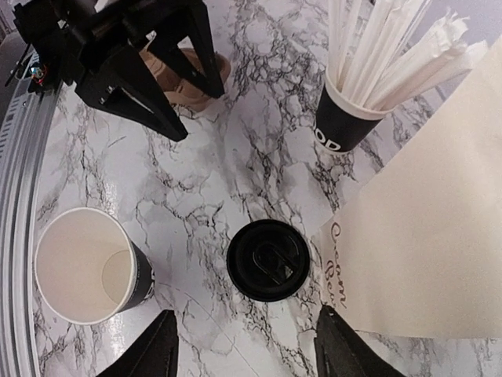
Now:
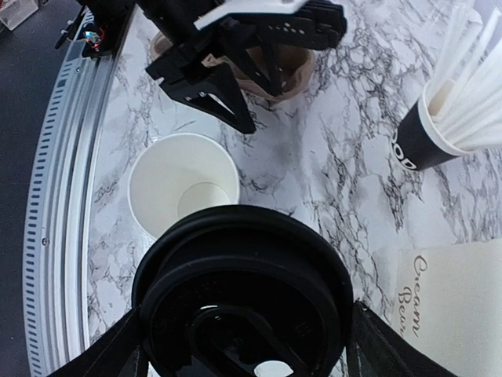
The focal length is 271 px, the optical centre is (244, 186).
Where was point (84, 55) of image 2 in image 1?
[30, 90]
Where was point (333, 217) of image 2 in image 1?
[263, 206]
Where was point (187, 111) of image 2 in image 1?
[118, 128]
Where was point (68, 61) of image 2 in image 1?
[16, 97]
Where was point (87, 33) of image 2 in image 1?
[32, 69]
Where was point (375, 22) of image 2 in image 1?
[292, 33]
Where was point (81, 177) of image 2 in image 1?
[25, 198]
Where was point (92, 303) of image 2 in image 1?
[38, 320]
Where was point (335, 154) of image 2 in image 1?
[258, 149]
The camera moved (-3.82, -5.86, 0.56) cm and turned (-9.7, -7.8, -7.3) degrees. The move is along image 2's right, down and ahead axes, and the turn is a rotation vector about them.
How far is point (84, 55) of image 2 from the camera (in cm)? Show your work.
Same point in image 1: (30, 90)
Lens distortion: too large to triangulate
Estimated depth ≈ 36.2 cm
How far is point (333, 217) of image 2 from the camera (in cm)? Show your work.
Same point in image 1: (263, 206)
Lens distortion: small
With the camera's turn undone = (263, 206) rotated by (9.7, 7.8, 7.3) degrees = (301, 165)
Disparity in y = 165 − 217 = -52 px
Pixels from centre = 165 − 186 = -21 px
Depth = (focal length × move down − pixels from centre × move ahead) / disparity = (271 × (-5.86) − (-21) × 0.56) / (-52) = (-1588.06 − (-11.76)) / (-52) = -1576.3 / (-52) = 30.3 cm
